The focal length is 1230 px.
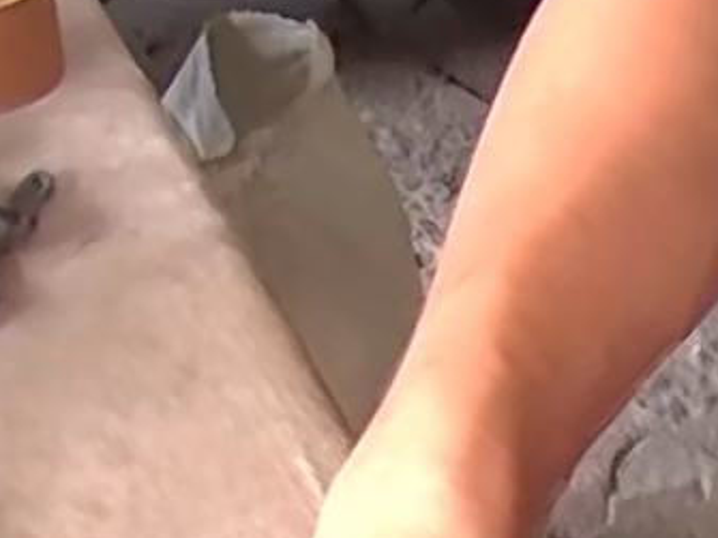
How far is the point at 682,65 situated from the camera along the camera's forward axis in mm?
301

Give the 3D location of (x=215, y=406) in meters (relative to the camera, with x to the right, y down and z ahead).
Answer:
(-0.044, 0.042, 0.377)

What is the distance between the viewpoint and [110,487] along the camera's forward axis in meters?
0.346

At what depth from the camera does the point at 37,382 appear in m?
0.385

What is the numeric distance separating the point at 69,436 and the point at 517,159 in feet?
0.537

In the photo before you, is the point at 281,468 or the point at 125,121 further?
the point at 125,121

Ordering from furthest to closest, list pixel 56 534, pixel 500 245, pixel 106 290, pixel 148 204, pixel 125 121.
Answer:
pixel 125 121 > pixel 148 204 > pixel 106 290 > pixel 56 534 > pixel 500 245

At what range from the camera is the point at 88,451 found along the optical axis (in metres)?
0.360

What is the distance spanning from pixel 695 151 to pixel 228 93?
66.3 cm

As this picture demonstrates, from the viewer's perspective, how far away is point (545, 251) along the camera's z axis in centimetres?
26.3

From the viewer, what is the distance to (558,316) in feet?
0.834

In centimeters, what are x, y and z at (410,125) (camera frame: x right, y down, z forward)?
(9.1, -26.0, 224.9)

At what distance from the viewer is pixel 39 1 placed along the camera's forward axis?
53.3cm

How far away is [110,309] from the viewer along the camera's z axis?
1.366ft

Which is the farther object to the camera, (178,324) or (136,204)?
(136,204)

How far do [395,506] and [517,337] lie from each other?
1.78 inches

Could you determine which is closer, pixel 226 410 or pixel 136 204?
pixel 226 410

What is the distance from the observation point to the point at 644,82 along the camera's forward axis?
0.966 feet

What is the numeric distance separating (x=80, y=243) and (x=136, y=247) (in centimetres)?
2.1

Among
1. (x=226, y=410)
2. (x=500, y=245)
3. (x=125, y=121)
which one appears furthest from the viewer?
(x=125, y=121)

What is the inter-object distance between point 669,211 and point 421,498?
0.106 m

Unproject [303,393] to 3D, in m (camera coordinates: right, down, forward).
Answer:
(-0.018, 0.039, 0.385)

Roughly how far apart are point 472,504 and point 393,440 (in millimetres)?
27
